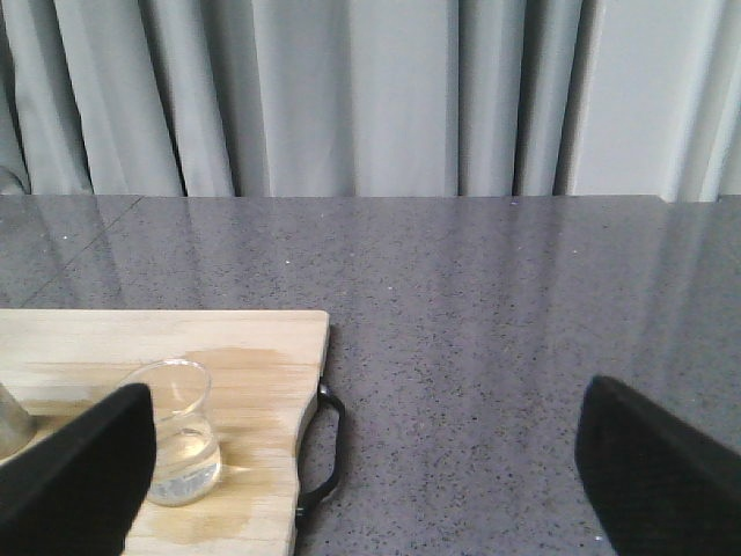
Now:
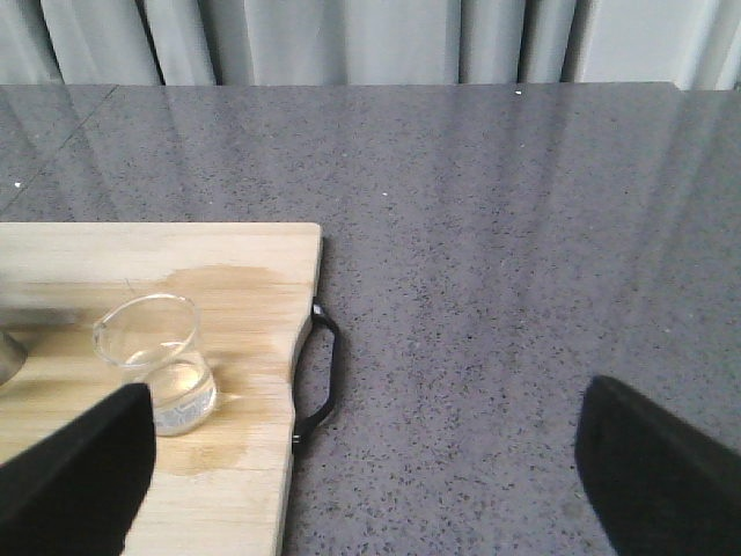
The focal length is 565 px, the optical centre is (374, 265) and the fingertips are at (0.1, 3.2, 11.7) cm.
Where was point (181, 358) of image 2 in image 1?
[190, 428]
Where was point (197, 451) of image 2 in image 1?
[199, 520]
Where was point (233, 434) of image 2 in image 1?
[236, 505]
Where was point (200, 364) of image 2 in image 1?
[208, 434]
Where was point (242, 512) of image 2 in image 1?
out of view
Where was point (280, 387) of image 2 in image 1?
[285, 460]
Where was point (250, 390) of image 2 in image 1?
[255, 463]
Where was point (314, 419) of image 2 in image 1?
[318, 495]
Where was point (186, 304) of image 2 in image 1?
[199, 369]
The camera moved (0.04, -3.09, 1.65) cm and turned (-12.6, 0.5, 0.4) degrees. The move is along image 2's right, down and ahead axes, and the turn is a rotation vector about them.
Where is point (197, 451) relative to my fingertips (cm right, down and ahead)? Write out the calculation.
Same point in image 1: (199, 520)
Lens distortion: small
Corrected for the turn = (199, 520) rotated by (12.6, -0.5, -0.4) degrees = (207, 383)
Parallax in y = 383 - 451 = -68 px
Pixels from centre = 383 - 265 = 118 px
Depth = (focal length * move down - pixels from centre * move ahead) / parallax = (565 * (-3.09) - 118 * 1.65) / (-68) = (-1745.85 - 194.7) / (-68) = -1940.55 / (-68) = 28.5 cm
Right of the camera ≈ -8.9 cm
Down from the camera ≈ 9.2 cm
Offset = (right, down, depth) - fingertips = (-8.9, 9.2, 28.5) - (0.1, 3.2, 11.7) = (-9.0, 6.0, 16.8) cm
Would closing now pinch that exact spot? no
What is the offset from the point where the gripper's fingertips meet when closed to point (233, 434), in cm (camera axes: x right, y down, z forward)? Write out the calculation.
Same point in image 1: (236, 505)
Lens distortion: small
Corrected for the turn = (236, 505) rotated by (12.6, -0.5, -0.4) degrees = (241, 370)
Parallax in y = 370 - 434 = -64 px
Pixels from centre = 370 - 265 = 105 px
Depth = (focal length * move down - pixels from centre * move ahead) / parallax = (565 * (-3.09) - 105 * 1.65) / (-64) = (-1745.85 - 173.25) / (-64) = -1919.1 / (-64) = 30.0 cm
Right of the camera = (x - centre x) * depth / focal length = (233 - 374) * 30.0 / 565 = -7.5 cm
Down from the camera = (y - centre y) * depth / focal length = (434 - 265) * 30.0 / 565 = 9.0 cm
Offset = (right, down, depth) - fingertips = (-7.5, 9.0, 30.0) - (0.1, 3.2, 11.7) = (-7.6, 5.8, 18.3) cm
Would closing now pinch that exact spot? no
